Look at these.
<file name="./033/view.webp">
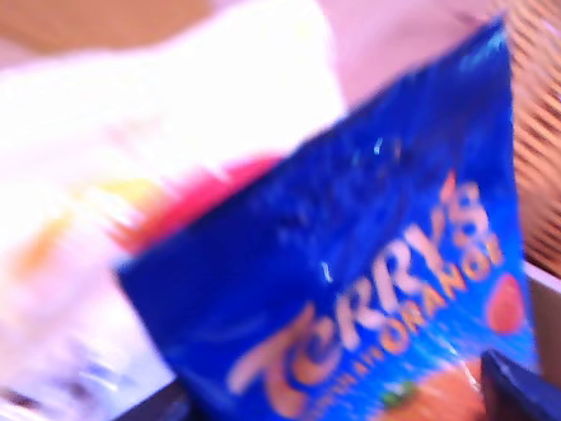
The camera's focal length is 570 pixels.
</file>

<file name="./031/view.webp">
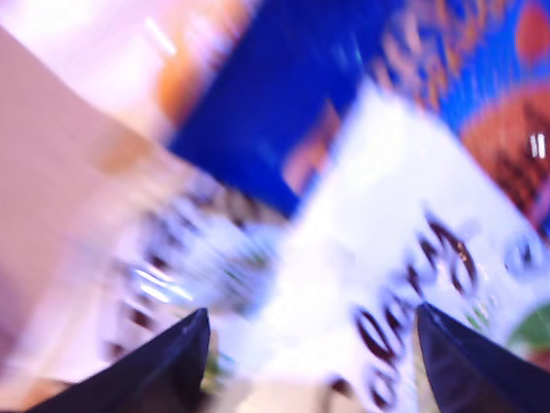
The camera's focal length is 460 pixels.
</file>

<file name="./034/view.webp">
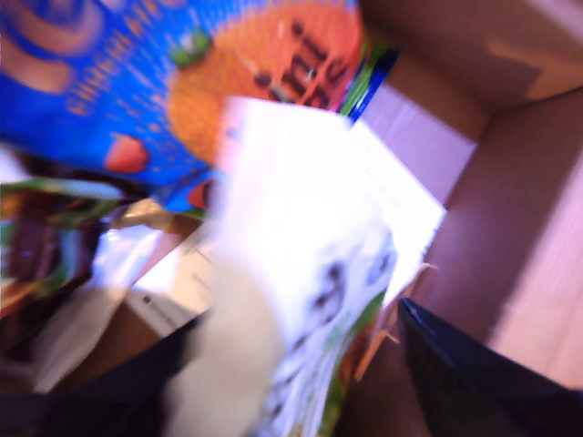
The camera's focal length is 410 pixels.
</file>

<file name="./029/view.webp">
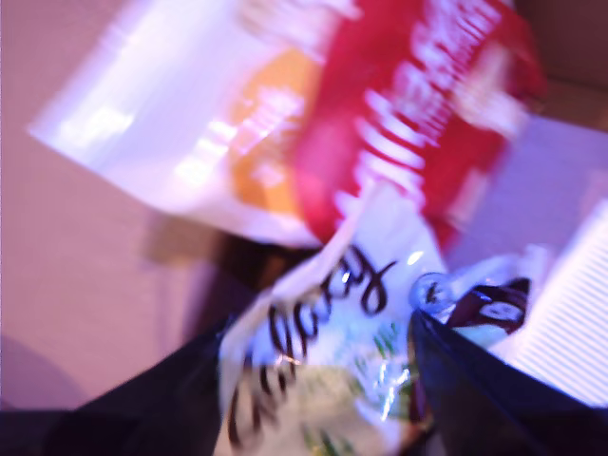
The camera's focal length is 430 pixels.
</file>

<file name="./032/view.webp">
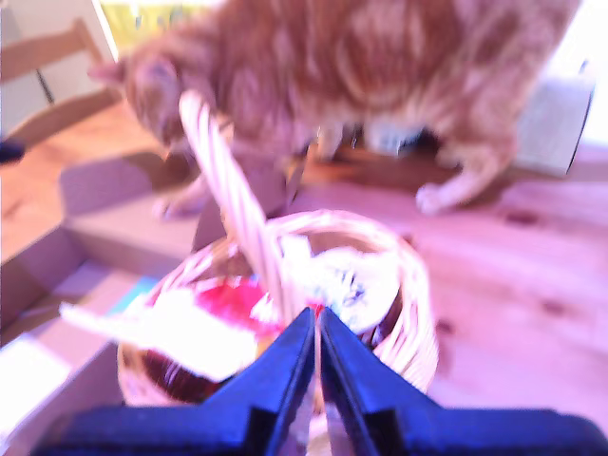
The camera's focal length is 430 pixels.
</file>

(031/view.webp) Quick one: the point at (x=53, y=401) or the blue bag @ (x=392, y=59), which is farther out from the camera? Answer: The blue bag @ (x=392, y=59) is deeper.
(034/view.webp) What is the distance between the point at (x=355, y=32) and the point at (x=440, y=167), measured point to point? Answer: Close to 8.8 cm.
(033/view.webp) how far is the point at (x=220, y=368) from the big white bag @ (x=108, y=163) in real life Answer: 7.7 cm or so.
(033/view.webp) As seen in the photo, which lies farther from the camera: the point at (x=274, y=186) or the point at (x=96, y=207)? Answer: I think the point at (x=96, y=207).
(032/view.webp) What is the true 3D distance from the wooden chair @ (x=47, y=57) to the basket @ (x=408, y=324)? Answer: 100.4 cm
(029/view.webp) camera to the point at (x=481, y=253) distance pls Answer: Roughly 18.2 cm from the viewpoint.
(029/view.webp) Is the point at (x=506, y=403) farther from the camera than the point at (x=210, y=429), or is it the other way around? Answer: The farther one is the point at (x=210, y=429).
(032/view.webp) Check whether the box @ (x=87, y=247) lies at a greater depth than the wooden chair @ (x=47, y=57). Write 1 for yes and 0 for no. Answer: 0
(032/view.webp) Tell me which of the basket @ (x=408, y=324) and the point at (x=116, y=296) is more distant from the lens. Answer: That's the point at (x=116, y=296).
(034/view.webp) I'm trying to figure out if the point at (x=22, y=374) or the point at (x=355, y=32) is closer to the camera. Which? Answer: It looks like the point at (x=355, y=32) is nearer.
